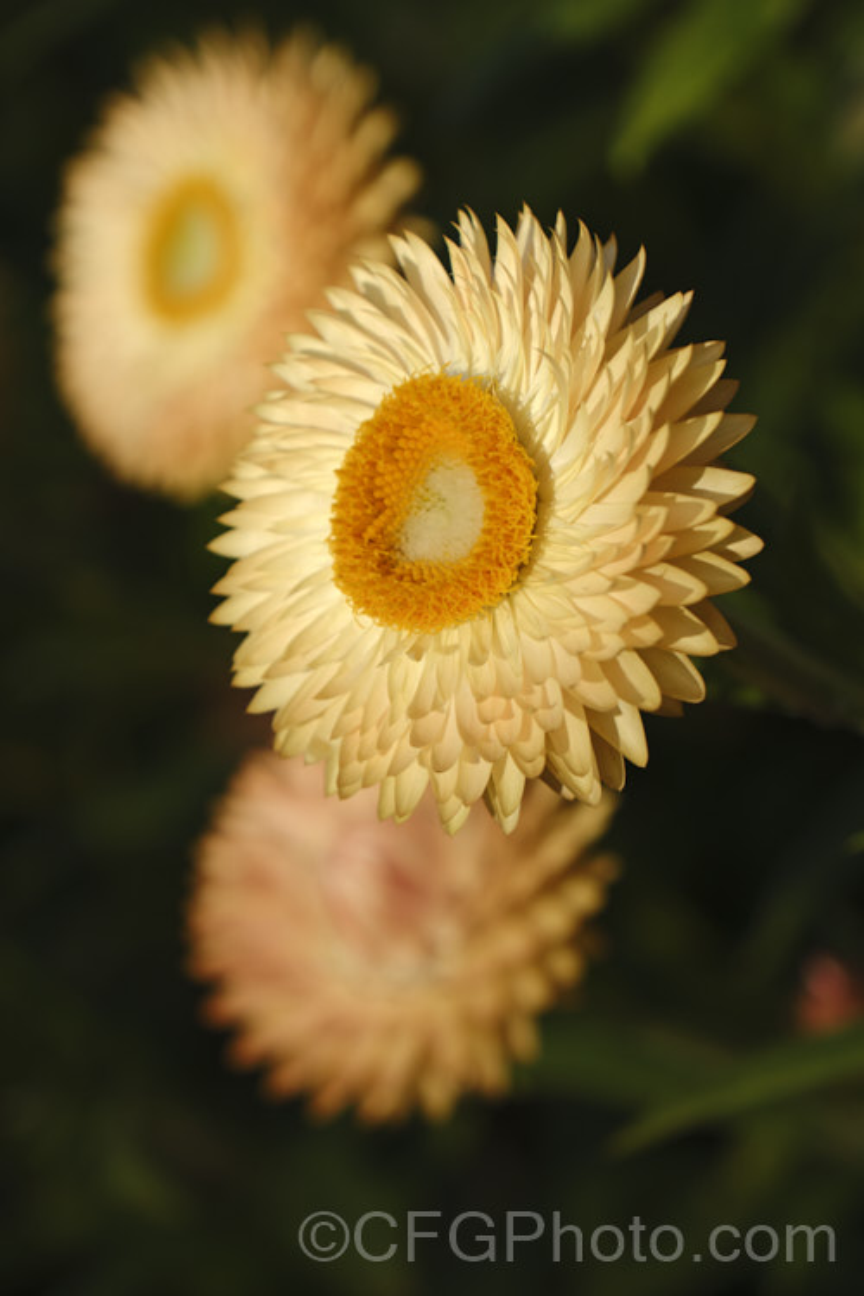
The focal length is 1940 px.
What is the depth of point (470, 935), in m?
0.20
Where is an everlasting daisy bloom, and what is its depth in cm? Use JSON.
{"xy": [484, 526], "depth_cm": 15.2}
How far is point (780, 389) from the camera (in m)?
0.22
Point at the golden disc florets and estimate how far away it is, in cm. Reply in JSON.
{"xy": [434, 505], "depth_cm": 15.8}
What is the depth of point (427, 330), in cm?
15.5
